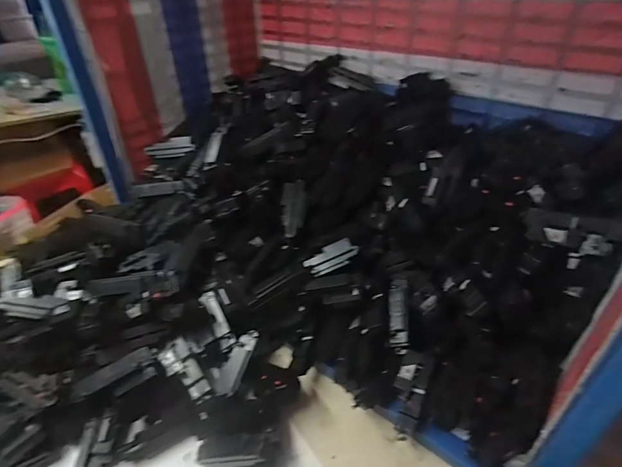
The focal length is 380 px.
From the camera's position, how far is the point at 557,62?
1.725ft

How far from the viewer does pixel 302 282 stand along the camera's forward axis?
1.776 feet

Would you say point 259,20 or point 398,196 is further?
point 259,20

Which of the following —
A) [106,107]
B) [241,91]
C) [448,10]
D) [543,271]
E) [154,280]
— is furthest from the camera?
[241,91]

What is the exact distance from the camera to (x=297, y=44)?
0.81 meters

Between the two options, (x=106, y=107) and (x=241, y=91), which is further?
(x=241, y=91)

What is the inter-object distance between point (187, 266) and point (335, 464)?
0.32 metres

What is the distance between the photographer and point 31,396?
480 millimetres

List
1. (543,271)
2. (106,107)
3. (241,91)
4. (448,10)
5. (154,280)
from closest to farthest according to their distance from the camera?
(543,271) < (154,280) < (448,10) < (106,107) < (241,91)

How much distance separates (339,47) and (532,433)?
68.1 cm

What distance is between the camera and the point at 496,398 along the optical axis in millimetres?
415

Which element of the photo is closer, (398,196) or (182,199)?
(398,196)

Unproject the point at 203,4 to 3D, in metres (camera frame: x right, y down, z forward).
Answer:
(-0.211, -0.447, 0.750)

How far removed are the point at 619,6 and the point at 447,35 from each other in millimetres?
221

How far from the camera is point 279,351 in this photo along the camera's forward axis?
56.8cm

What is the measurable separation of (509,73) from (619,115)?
0.512ft

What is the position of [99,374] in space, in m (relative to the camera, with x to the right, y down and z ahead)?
(-0.252, 0.168, 0.456)

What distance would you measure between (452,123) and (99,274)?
60.5 cm

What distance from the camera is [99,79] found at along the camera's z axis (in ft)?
2.18

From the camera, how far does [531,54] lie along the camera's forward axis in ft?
1.79

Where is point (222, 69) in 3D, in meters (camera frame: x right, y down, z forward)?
(-0.194, -0.357, 0.835)

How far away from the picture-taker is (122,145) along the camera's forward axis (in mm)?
731

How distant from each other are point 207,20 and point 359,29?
12.12 inches
